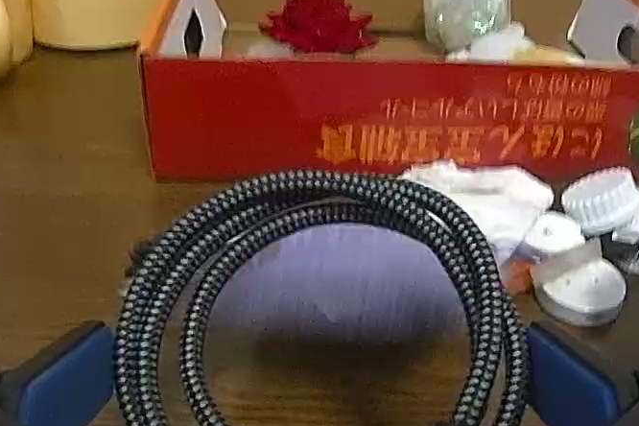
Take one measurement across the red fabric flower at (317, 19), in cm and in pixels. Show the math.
Physical size ≈ 6.0 cm
Opposite edges: (266, 19), (370, 21)
Size in pixels = √((370 - 266)² + (21 - 19)²) = 104 px
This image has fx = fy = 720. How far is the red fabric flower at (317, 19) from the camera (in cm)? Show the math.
Distance from the camera = focal length · physical size / size in pixels = 720 · 6.0 / 104 = 41.5 cm
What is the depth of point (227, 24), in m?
0.568
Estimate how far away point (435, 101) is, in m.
0.357
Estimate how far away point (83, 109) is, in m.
0.451
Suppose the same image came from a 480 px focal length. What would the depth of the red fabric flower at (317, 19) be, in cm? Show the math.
Distance from the camera = focal length · physical size / size in pixels = 480 · 6.0 / 104 = 27.7 cm
